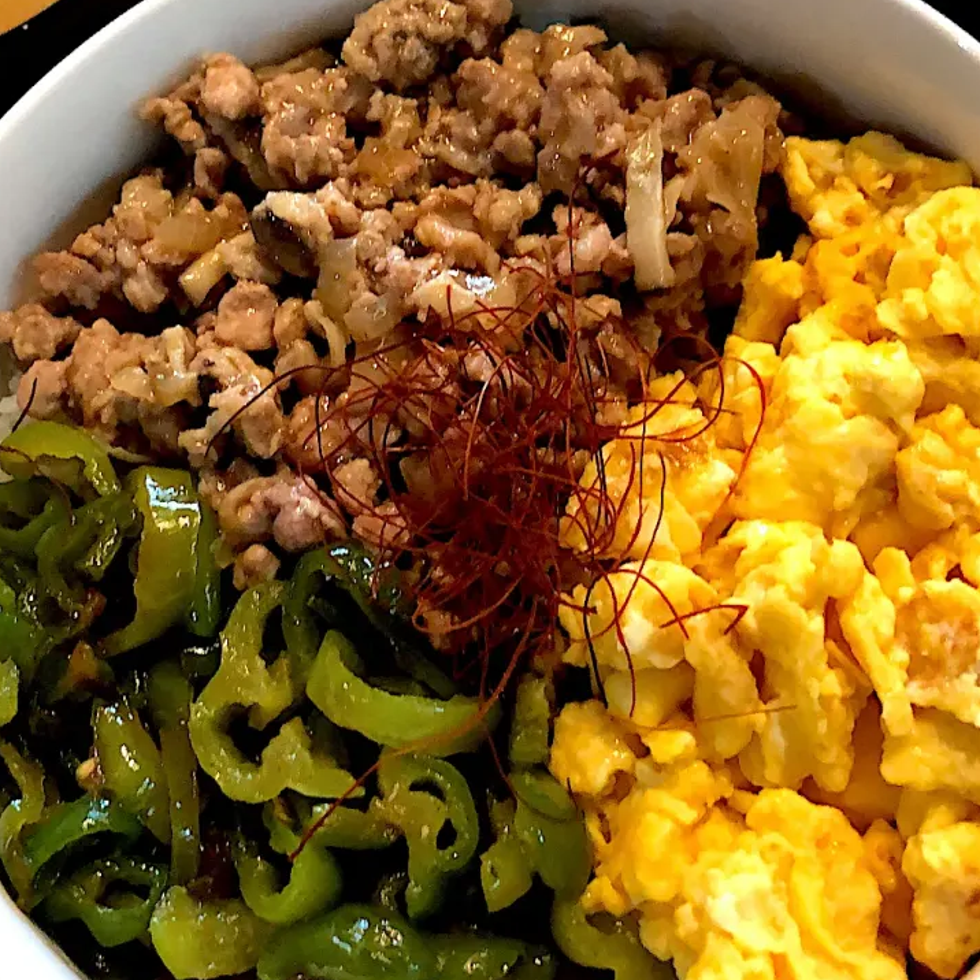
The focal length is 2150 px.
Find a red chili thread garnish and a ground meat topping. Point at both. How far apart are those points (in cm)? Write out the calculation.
Red chili thread garnish: pixel (509, 467), depth ≈ 28.0 cm
Ground meat topping: pixel (378, 241), depth ≈ 28.9 cm
Gap in the image plane ≈ 3.4 cm
Depth gap = 28.9 - 28.0 = 0.9 cm
Distance = √(gap in the image plane² + depth gap²) = √(3.4² + 0.9²) = 3.5 cm
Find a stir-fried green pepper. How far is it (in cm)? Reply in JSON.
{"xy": [390, 956], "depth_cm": 26.1}
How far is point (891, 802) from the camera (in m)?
0.27
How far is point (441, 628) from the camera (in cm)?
27.1
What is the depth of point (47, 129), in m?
0.29
